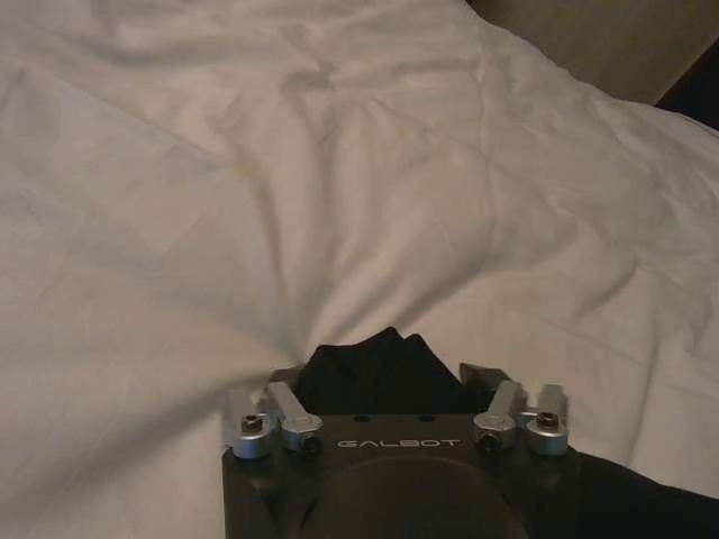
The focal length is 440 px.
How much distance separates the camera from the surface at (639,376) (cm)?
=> 31.1 cm
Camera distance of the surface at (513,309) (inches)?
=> 11.8 in
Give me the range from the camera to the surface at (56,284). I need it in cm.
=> 16.6 cm
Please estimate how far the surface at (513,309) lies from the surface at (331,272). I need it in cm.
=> 13.5 cm
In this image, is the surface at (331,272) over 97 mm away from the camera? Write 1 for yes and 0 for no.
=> 1
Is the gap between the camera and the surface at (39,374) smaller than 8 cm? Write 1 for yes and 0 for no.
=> 0
